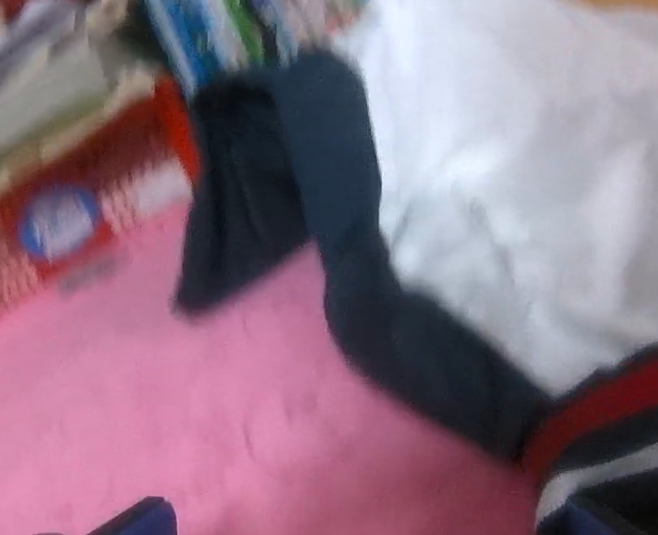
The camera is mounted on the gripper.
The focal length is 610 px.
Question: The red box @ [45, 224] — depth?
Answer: It's about 626 mm away.

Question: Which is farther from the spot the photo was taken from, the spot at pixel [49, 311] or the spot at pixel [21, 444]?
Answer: The spot at pixel [49, 311] is farther.

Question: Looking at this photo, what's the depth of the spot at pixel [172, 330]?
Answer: About 376 mm from the camera.

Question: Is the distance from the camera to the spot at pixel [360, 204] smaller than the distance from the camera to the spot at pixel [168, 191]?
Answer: yes

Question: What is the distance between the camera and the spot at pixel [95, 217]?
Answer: It's 632 mm away.

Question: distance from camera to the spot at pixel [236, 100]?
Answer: Approximately 337 mm.

